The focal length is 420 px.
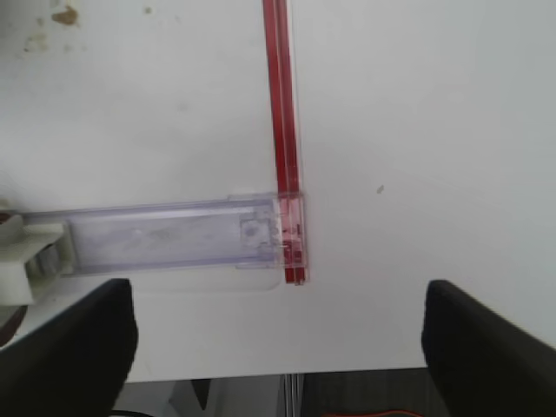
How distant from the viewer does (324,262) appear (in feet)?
0.711

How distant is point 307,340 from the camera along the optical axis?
231 mm

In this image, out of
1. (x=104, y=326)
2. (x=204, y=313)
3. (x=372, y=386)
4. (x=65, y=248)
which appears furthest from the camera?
(x=372, y=386)

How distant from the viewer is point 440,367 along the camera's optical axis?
0.356ft

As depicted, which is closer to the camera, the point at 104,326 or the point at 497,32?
the point at 104,326

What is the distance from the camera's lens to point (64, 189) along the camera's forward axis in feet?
0.675

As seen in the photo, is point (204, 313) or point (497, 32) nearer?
point (497, 32)

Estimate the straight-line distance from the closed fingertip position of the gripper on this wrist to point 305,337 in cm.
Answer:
12.0

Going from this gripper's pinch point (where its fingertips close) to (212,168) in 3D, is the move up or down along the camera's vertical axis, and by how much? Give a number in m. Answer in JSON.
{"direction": "up", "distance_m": 0.046}

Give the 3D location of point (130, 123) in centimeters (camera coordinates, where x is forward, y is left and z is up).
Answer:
(19.6, 6.9, 3.3)

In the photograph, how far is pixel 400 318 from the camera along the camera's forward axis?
0.743 ft

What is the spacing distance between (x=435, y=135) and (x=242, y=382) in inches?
20.03

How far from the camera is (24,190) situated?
0.206 metres

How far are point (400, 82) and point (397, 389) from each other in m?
1.083

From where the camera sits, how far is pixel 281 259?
0.215 metres

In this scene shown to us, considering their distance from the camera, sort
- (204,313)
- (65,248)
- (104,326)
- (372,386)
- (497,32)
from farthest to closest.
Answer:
(372,386)
(204,313)
(65,248)
(497,32)
(104,326)

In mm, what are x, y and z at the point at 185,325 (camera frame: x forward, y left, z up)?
(229, 51, -70)

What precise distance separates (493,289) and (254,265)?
0.124 m

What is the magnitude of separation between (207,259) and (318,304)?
0.207 ft

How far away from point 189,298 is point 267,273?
4.3 cm

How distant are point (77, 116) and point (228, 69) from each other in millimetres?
73

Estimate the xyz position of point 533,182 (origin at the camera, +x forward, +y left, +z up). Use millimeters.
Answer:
(203, -120, 6)

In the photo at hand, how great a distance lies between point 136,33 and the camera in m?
0.184

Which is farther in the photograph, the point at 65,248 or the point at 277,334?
the point at 277,334

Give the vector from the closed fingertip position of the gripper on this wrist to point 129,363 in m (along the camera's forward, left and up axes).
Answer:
(-0.005, 0.040, -0.012)

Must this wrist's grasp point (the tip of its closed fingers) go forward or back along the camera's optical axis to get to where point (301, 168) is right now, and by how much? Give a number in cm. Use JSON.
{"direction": "forward", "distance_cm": 8.2}

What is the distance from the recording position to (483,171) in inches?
7.95
